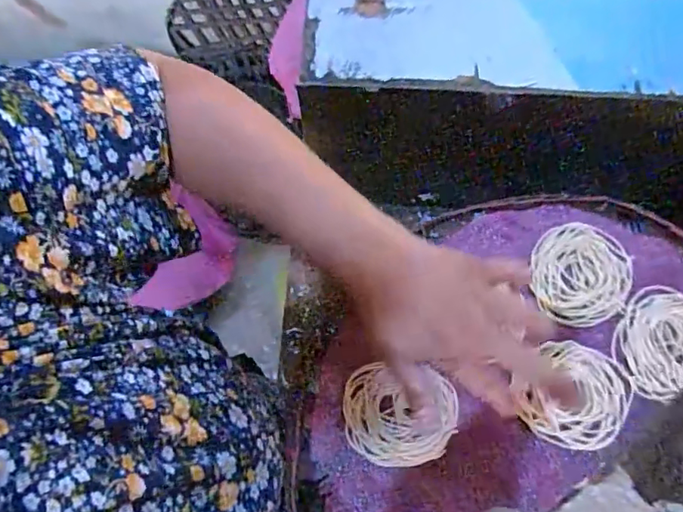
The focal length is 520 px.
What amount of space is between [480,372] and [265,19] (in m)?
1.19

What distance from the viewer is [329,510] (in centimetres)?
34.8

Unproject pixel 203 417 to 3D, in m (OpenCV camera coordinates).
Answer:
(-0.077, 0.090, 0.292)

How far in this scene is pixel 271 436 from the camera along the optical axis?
0.34 meters

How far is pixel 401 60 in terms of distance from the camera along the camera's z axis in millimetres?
424

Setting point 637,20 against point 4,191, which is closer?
point 4,191

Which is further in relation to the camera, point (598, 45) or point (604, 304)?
point (598, 45)

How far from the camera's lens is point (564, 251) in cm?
40.2

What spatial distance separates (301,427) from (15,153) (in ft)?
0.79

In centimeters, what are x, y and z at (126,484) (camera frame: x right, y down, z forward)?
(-9.9, 10.6, 24.2)

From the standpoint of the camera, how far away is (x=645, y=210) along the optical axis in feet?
1.34

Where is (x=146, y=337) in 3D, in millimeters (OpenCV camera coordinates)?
(-107, 45, 288)

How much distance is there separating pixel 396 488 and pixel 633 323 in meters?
0.21

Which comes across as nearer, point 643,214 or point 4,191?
point 4,191

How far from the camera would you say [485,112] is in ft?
1.37

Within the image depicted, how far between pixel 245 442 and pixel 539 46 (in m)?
0.38

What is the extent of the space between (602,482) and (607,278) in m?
0.23

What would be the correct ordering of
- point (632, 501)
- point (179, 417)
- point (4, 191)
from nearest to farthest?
point (632, 501), point (4, 191), point (179, 417)

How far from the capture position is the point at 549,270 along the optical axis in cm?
39.8

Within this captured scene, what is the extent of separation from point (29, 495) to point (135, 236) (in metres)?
0.15

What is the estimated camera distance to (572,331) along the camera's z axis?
0.39 meters

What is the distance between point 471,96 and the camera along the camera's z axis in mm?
417

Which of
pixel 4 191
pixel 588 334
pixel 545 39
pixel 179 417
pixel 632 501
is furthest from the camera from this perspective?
pixel 545 39
